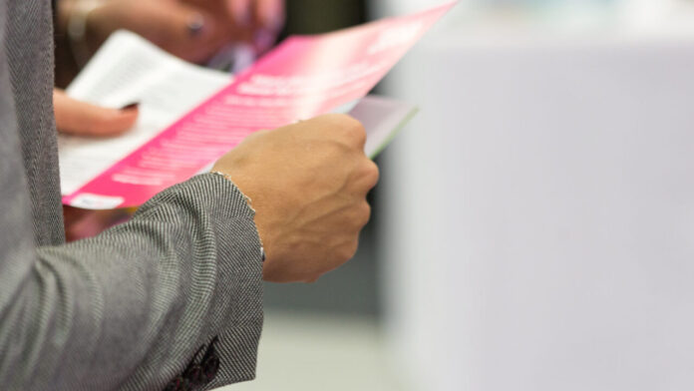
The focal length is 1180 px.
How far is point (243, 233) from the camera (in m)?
0.63
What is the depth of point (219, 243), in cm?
61.3
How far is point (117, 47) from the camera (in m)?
0.90
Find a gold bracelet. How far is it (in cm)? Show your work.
Location: (249, 205)
Edge pixels: (225, 173), (264, 260)
Size in the image = √((264 − 225)² + (260 − 173)²) = 95 px
Physical size ≈ 5.3 cm
Distance from the camera = focal length × physical size ÷ size in the image = 1180 × 5.3 ÷ 95 = 65.8 cm
